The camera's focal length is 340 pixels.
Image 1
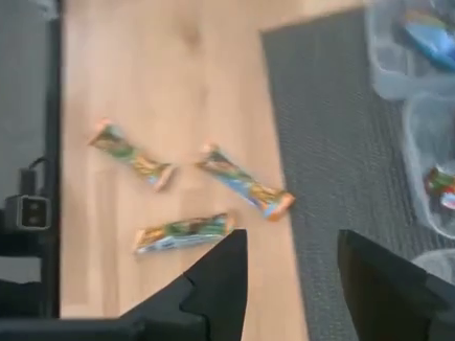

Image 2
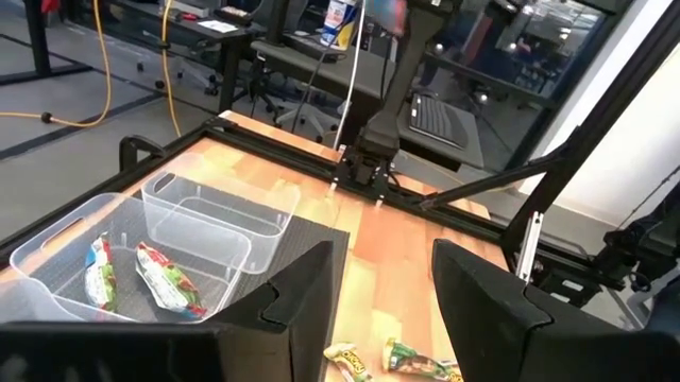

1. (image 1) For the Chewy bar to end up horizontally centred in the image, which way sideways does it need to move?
right
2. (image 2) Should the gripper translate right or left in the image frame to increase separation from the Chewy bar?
right
